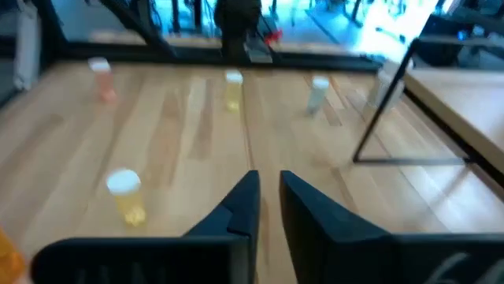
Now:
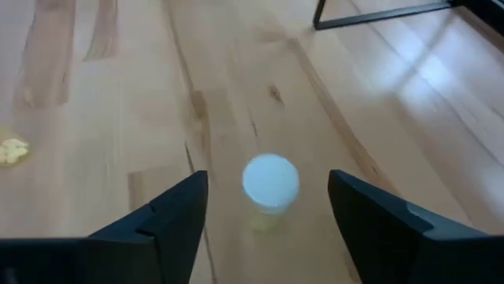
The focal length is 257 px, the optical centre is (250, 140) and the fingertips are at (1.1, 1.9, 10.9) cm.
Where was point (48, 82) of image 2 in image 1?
[162, 169]
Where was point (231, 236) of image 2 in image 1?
out of view
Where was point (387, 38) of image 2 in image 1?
[411, 181]
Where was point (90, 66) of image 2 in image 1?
[191, 163]
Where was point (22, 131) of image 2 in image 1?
[143, 202]
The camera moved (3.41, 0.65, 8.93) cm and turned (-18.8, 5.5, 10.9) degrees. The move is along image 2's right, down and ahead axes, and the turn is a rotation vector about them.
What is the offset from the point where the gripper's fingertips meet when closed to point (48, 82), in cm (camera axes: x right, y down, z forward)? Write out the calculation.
In image 1: (162, 169)
Lens distortion: small
Corrected for the turn = (162, 169) rotated by (18.8, -5.5, -10.9) degrees = (132, 103)
Parallax in x = 132 − 48 = 84 px
Pixels from centre = 132 − 250 = -118 px
Depth = (focal length × move right − pixels from centre × move ahead) / parallax = (257 × 3.41 − (-118) × 8.93) / 84 = (876.37 − (-1053.74)) / 84 = 1930.11 / 84 = 23.0 cm
Right of the camera ≈ -18.4 cm
Down from the camera ≈ -5.3 cm
Offset = (right, down, depth) − fingertips = (-18.4, -5.3, 23.0) − (1.1, 1.9, 10.9) = (-19.5, -7.2, 12.1) cm
Between the fingers? no
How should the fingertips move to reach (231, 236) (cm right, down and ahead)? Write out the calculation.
In image 1: out of view, so can't triangulate
Depth ≈ 16.3 cm
Right of the camera = (x − centre x) × depth / focal length = (231 − 250) × 16.3 / 257 = -1.2 cm
Down from the camera = (y − centre y) × depth / focal length = (236 − 140) × 16.3 / 257 = 6.1 cm
Offset = (right, down, depth) − fingertips = (-1.2, 6.1, 16.3) − (1.1, 1.9, 10.9) = (-2.3, 4.2, 5.4) cm
Between the fingers? no
